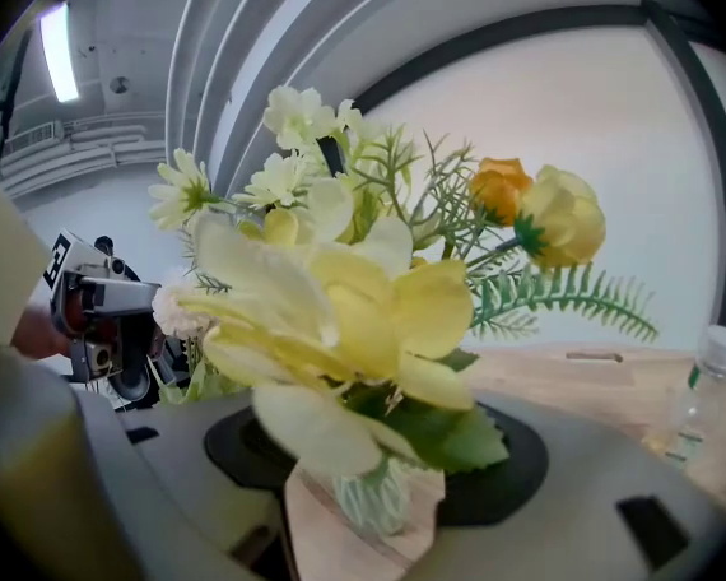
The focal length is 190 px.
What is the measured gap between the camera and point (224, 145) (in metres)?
1.077

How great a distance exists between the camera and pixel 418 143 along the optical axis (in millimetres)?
714

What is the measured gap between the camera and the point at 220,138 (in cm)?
97.1

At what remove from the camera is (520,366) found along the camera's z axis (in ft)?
1.015

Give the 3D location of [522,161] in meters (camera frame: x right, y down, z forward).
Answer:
(0.563, -0.457, 0.482)

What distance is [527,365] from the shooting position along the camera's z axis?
1.003 feet

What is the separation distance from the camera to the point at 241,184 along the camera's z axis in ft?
4.792

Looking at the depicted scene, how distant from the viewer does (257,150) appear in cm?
113.2

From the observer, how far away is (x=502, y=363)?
1.095 feet
